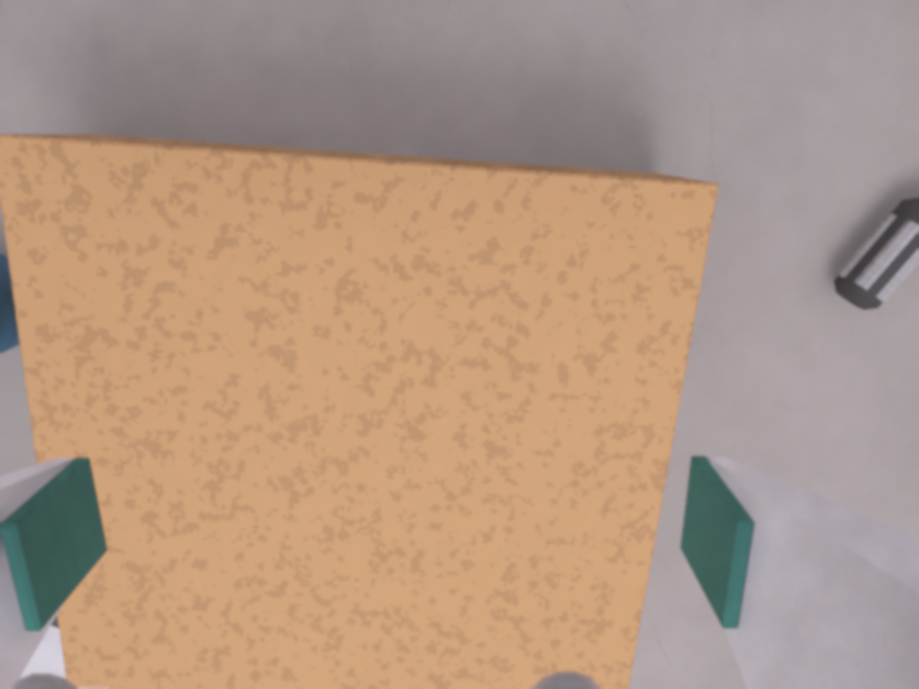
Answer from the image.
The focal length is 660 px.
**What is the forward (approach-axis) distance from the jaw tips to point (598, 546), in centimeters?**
10.3 cm

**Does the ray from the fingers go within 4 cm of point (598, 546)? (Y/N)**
N

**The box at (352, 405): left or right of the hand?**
Left

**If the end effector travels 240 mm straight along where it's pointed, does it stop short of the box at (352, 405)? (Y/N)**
N

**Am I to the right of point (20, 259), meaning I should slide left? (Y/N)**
Y

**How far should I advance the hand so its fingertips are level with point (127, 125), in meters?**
0.160 m

